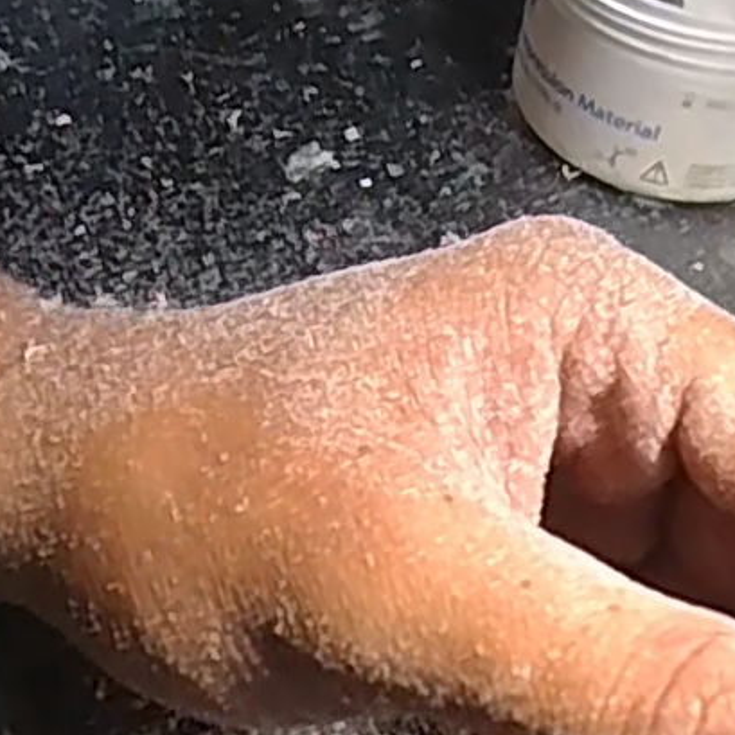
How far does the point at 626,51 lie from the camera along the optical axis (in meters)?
0.28

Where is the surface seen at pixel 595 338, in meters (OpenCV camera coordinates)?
(0.028, -0.004, 0.141)

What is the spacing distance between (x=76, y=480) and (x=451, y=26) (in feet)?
0.82

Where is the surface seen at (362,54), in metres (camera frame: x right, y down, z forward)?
(-0.002, -0.096, 0.340)

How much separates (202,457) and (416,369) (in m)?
0.03

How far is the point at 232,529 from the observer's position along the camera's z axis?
0.13m

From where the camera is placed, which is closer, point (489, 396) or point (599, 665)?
point (599, 665)

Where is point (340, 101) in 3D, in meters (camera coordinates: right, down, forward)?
(-0.008, -0.078, 0.326)

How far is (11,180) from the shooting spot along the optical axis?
11.65 inches

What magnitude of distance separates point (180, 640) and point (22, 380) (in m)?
0.05

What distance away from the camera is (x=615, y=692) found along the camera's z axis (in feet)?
0.37

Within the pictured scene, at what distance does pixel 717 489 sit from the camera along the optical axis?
14.1 cm

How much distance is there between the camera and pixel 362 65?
33.8cm

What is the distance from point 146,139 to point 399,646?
0.22 m

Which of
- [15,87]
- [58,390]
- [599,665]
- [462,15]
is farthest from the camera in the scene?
[462,15]

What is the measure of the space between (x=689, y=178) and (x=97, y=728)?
7.71 inches

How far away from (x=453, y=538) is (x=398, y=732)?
102 mm

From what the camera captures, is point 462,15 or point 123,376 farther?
point 462,15

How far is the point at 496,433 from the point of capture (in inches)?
5.57

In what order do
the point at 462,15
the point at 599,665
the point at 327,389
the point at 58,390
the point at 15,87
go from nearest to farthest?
the point at 599,665
the point at 327,389
the point at 58,390
the point at 15,87
the point at 462,15

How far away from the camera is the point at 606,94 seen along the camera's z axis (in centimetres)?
29.0

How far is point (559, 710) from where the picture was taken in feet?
0.38
